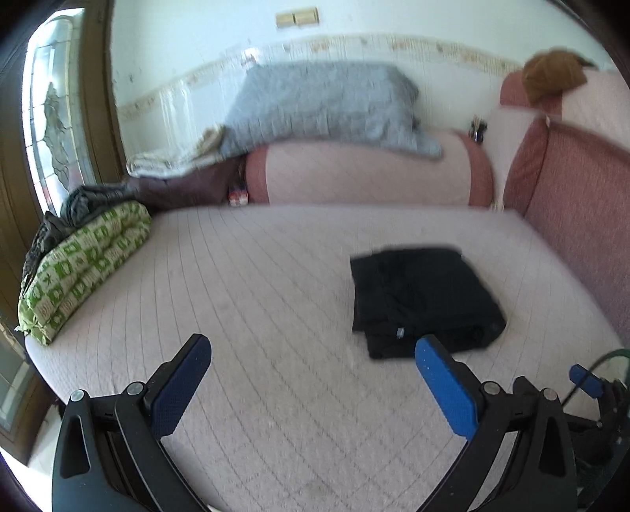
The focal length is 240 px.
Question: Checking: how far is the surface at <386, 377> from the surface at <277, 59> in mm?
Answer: 1084 mm

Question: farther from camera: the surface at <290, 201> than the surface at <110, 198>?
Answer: Yes

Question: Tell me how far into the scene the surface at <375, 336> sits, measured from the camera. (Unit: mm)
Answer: 277 mm

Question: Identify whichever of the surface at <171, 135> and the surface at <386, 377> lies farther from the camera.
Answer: The surface at <171, 135>

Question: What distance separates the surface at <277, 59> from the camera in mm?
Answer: 707 mm

